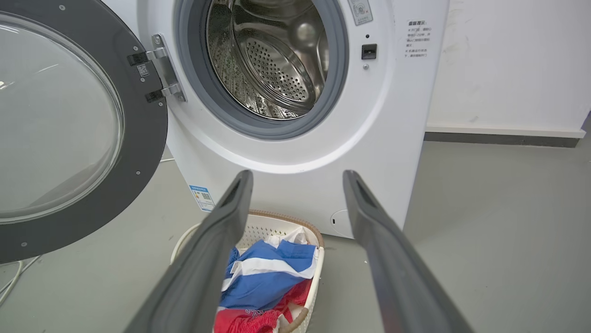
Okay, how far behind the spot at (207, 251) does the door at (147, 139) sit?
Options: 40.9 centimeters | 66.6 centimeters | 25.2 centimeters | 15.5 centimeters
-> 40.9 centimeters
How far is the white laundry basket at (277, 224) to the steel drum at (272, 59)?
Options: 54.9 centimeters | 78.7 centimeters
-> 54.9 centimeters
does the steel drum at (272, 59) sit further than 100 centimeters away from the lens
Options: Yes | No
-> No
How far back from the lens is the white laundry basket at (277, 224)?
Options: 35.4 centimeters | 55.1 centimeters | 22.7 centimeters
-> 55.1 centimeters
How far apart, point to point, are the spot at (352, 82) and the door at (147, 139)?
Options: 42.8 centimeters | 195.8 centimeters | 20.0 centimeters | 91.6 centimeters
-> 42.8 centimeters
